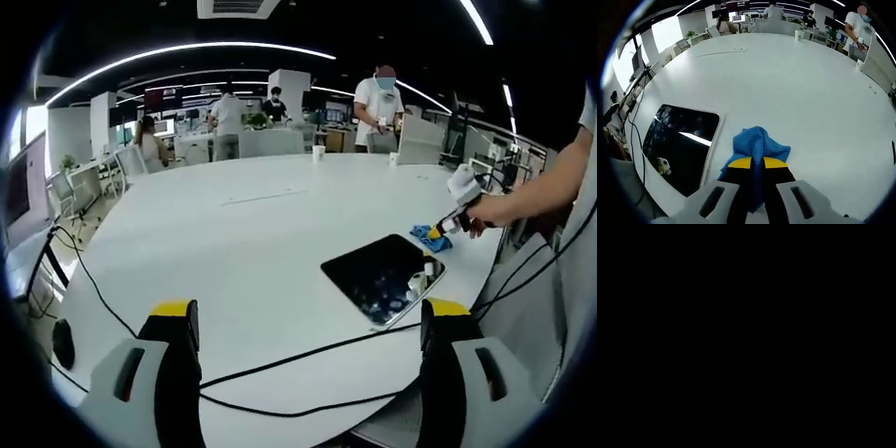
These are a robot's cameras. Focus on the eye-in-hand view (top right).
What distance is the blue cleaning cloth at column 758, row 142 from the camera at? -> 11.3 cm
Does the white table at column 793, row 84 lie farther from the camera than the point at column 806, row 56? -> no
Please tell me the depth of the point at column 787, row 191 as seen from the camera. -> 4.8 cm
